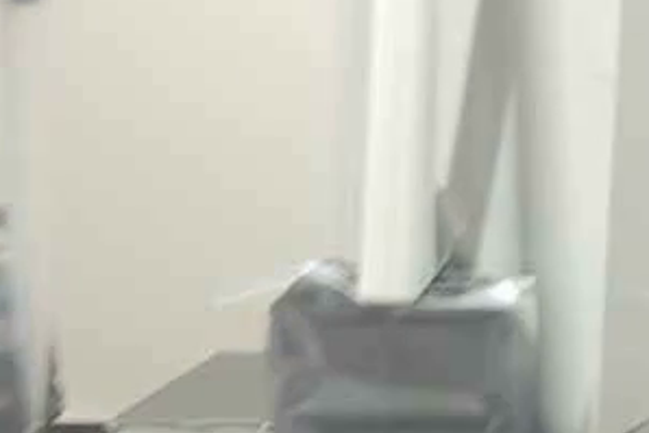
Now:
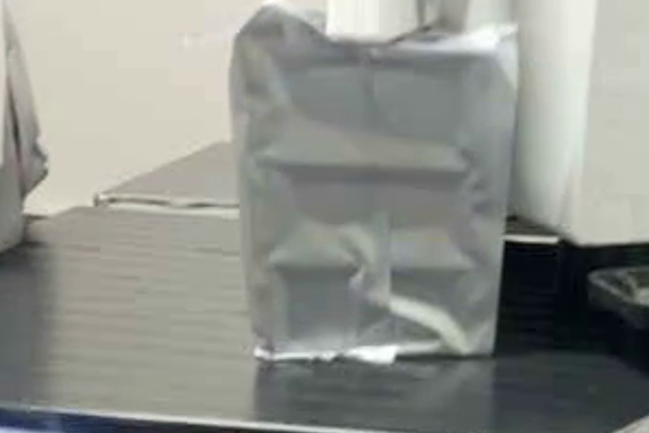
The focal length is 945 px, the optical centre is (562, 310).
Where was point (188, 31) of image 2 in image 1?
[190, 242]
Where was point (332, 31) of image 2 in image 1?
[364, 297]
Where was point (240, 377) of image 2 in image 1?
out of view
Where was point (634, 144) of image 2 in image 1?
[646, 379]
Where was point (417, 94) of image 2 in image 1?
[442, 346]
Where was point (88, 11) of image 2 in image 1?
[93, 228]
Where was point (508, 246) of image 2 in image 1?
out of view
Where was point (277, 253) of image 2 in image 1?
out of view
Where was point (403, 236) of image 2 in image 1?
out of view
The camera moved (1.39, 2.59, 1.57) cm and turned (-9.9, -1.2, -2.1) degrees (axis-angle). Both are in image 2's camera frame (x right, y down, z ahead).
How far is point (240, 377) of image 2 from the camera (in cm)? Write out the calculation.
In image 1: out of view, so can't triangulate
Depth by eye ≈ 32.2 cm
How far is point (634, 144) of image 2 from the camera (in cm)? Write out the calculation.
In image 1: (646, 379)
Lens distortion: small
Corrected for the turn = (646, 379) rotated by (9.9, 1.2, 2.1) degrees = (667, 219)
Disparity in y = 219 − 144 = 75 px
Pixels from centre = 219 − 310 = -91 px
Depth = (focal length × move down − pixels from centre × move ahead) ÷ disparity = (945 × 2.59 − (-91) × 1.57) ÷ 75 = (2447.55 − (-142.87)) ÷ 75 = 2590.42 ÷ 75 = 34.5 cm
